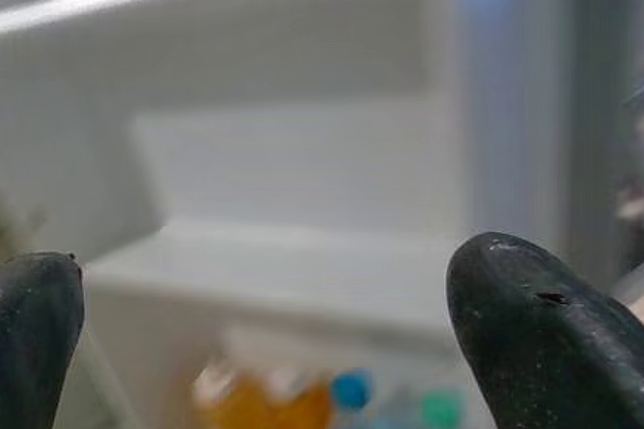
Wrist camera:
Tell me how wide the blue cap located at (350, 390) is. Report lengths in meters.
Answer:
0.032
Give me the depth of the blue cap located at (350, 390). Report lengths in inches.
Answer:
18.9
